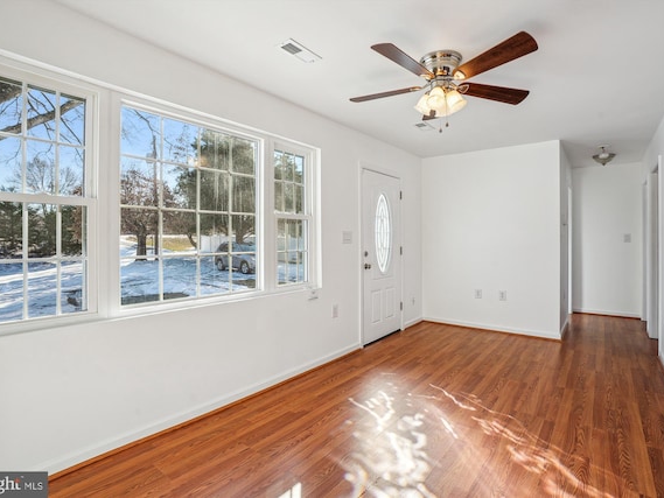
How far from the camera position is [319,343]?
12.3 feet

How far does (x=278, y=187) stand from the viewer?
135 inches

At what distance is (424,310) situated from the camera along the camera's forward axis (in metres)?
5.74

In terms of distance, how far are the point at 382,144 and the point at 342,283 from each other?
195cm

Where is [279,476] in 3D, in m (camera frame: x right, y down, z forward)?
(-0.29, 1.25, 2.02)

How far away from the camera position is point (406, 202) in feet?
17.4

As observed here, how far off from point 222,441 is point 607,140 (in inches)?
211

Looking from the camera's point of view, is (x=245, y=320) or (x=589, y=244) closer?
(x=245, y=320)

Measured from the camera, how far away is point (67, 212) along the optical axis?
216 cm

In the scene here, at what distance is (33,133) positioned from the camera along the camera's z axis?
2045 mm

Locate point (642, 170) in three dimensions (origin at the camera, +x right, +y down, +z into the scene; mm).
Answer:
(4933, -1241, 5689)

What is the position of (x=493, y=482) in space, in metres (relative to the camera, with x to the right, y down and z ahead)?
(0.86, 1.25, 1.94)

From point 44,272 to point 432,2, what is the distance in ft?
8.47

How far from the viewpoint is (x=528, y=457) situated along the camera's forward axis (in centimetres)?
214

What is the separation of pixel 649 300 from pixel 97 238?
632cm

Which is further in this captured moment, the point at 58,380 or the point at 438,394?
the point at 438,394

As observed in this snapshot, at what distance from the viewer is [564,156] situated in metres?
5.05

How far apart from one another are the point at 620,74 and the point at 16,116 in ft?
13.1

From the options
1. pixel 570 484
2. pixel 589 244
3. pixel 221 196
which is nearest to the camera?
pixel 570 484

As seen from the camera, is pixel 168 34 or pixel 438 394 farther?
pixel 438 394

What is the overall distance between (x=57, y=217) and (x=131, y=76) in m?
0.98

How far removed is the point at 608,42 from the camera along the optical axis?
7.51ft

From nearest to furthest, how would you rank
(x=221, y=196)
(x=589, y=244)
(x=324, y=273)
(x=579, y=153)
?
(x=221, y=196) → (x=324, y=273) → (x=579, y=153) → (x=589, y=244)
